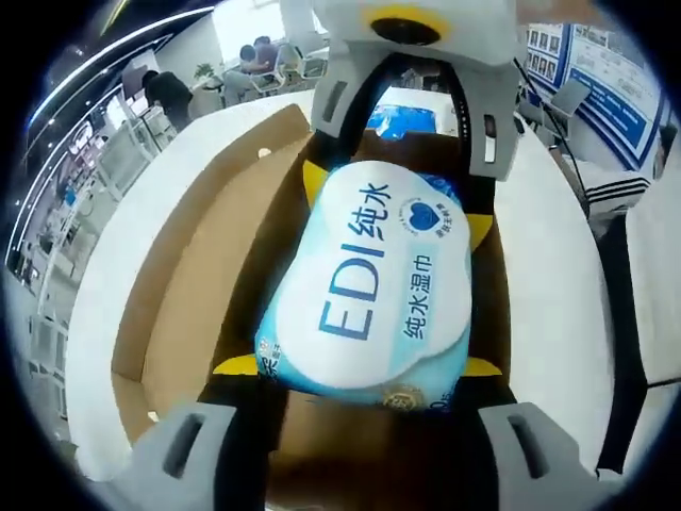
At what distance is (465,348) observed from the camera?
0.249 ft

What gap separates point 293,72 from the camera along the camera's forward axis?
2090 mm

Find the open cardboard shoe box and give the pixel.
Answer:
(202, 266)

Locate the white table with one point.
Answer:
[117,277]

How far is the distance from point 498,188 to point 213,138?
25.47 inches

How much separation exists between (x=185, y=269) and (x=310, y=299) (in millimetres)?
174

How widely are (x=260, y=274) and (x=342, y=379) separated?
0.095 m

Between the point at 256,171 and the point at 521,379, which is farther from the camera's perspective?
the point at 256,171

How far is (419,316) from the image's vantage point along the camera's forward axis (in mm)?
78

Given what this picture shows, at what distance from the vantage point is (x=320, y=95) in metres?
0.104

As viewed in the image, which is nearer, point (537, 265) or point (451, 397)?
point (451, 397)

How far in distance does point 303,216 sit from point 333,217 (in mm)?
96

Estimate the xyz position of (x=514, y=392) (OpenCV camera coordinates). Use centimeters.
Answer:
(15.0, 12.3, 14.1)

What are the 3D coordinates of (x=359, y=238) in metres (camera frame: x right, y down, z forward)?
(0.002, -0.008, 0.092)

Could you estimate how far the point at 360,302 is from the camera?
80 millimetres

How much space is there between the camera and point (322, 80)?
98 millimetres

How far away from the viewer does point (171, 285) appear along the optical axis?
17.6cm

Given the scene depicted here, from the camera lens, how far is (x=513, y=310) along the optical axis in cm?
18.1

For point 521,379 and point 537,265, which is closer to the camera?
point 521,379
